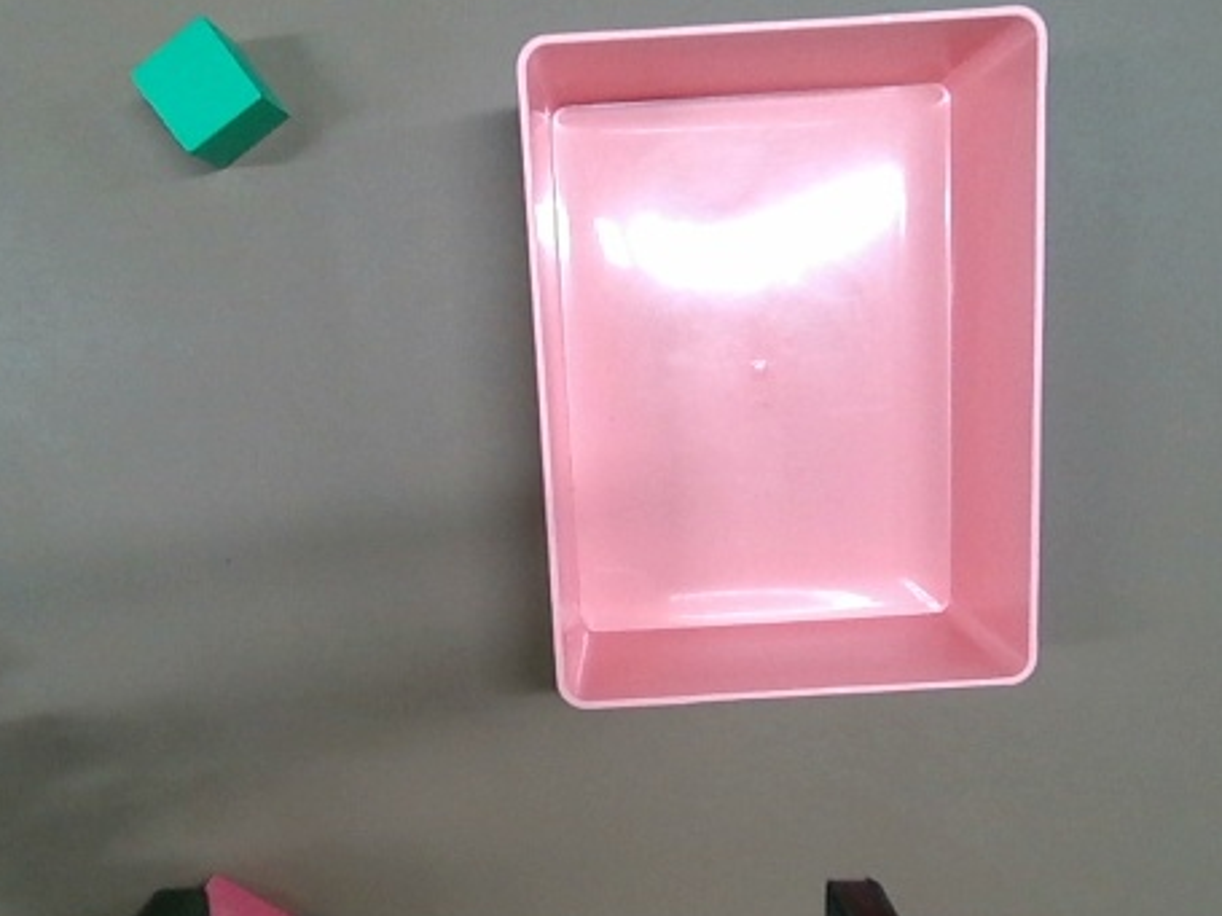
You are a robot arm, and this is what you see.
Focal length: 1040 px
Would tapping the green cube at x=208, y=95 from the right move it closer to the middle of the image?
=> no
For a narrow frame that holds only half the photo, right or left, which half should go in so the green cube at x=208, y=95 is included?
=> left
